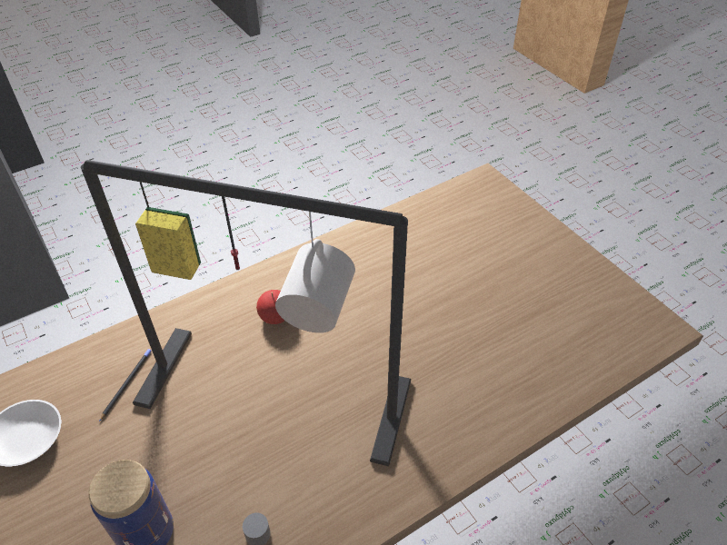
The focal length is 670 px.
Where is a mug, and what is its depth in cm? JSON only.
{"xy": [315, 287], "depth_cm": 84.7}
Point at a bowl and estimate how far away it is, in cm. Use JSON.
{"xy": [27, 431], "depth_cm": 106.9}
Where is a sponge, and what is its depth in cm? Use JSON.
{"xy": [169, 242], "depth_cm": 85.3}
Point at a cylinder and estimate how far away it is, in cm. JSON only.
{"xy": [256, 529], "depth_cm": 93.3}
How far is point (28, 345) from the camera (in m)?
2.077
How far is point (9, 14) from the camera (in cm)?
357.8
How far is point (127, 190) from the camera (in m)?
2.583
